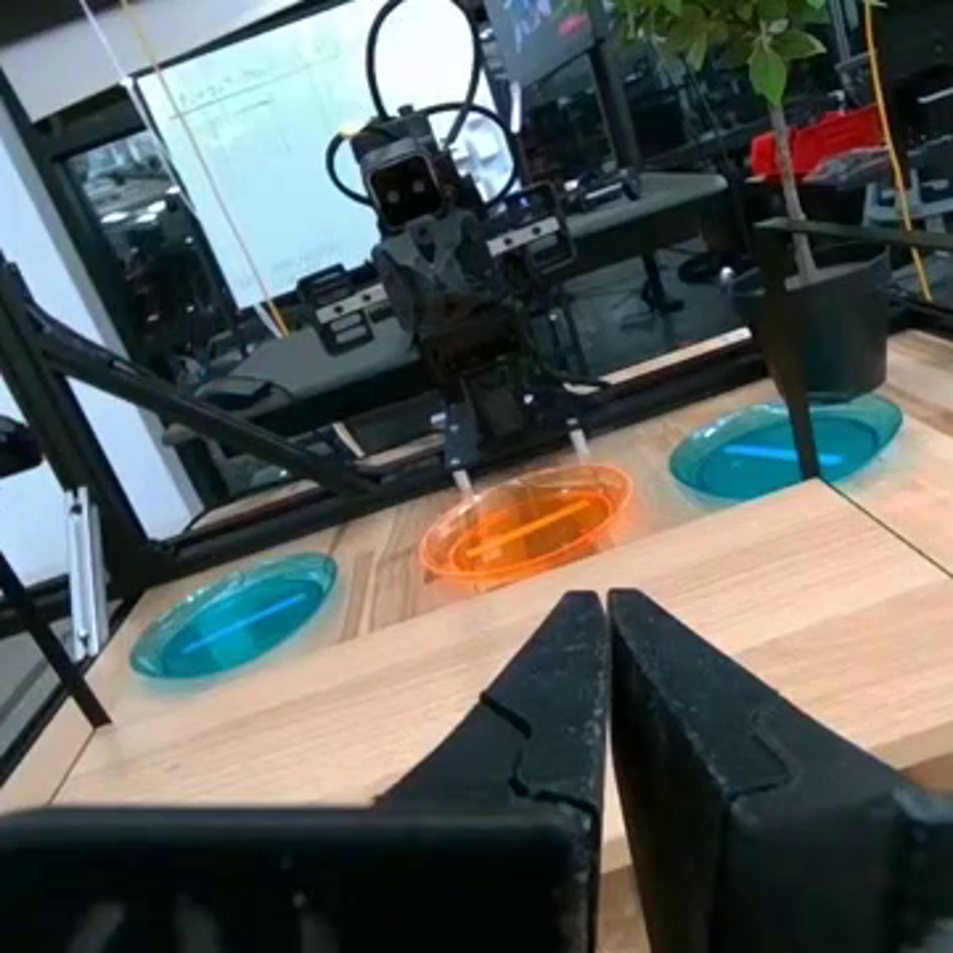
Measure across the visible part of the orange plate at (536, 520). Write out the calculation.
Real span ~ 15.5 cm
Edge pixels: (425, 561), (632, 487)
Apparent span = sqrt((632 - 425)**2 + (561 - 487)**2) = 220 px
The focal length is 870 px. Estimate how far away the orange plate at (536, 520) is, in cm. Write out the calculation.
Distance from the camera = focal length * real span / apparent span = 870 * 15.5 / 220 = 61.3 cm
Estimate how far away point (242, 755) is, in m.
0.38
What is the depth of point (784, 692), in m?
0.30
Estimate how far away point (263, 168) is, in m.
3.15
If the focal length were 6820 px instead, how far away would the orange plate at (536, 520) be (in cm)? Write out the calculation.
Distance from the camera = focal length * real span / apparent span = 6820 * 15.5 / 220 = 480.5 cm
